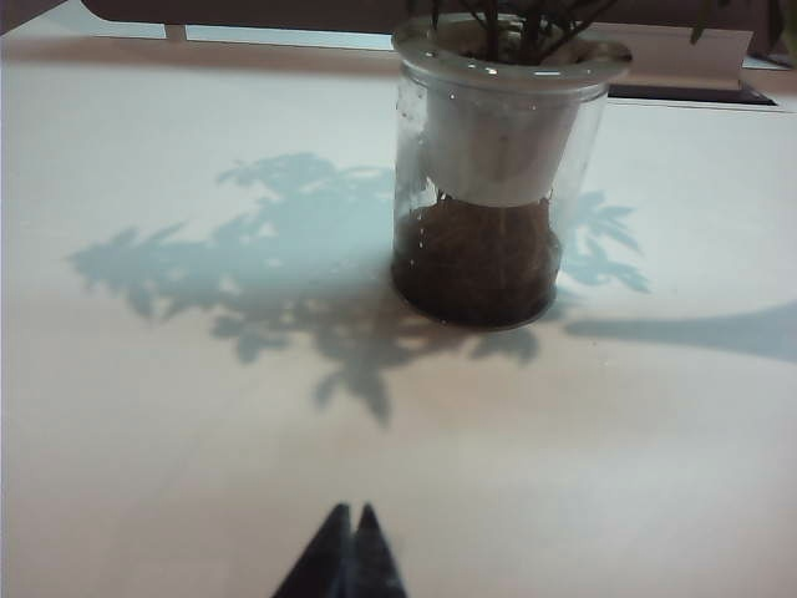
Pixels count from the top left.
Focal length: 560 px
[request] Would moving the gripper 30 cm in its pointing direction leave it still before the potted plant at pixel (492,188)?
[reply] No
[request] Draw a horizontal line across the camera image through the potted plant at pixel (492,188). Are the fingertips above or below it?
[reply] Below
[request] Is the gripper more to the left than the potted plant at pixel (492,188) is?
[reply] Yes
